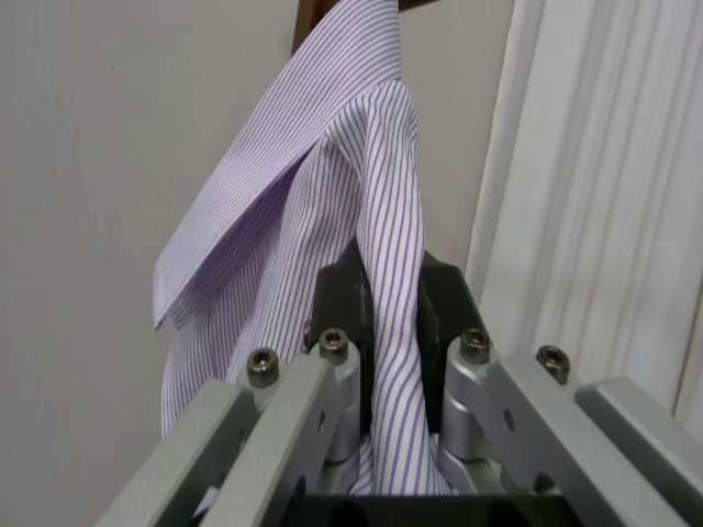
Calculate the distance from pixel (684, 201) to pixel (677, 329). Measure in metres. around 0.113 m
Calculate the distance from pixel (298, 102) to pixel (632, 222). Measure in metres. around 0.479 m
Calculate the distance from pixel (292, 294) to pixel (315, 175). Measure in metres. around 0.039 m
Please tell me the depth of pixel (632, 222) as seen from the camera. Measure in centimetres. around 44.7 cm
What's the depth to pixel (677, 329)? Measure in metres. around 0.417 m
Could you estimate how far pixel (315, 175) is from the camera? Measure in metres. around 0.146 m
